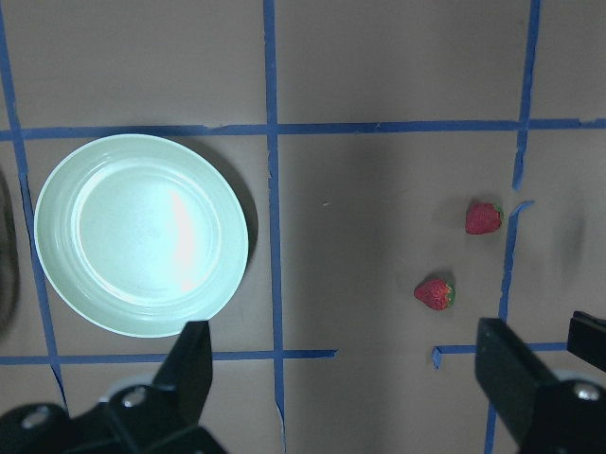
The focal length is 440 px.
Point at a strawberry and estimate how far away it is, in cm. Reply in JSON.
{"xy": [436, 293], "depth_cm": 43.6}
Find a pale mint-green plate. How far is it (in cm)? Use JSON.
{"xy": [142, 234], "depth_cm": 43.7}
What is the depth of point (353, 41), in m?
0.404
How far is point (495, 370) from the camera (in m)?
0.131
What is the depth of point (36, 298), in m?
0.455
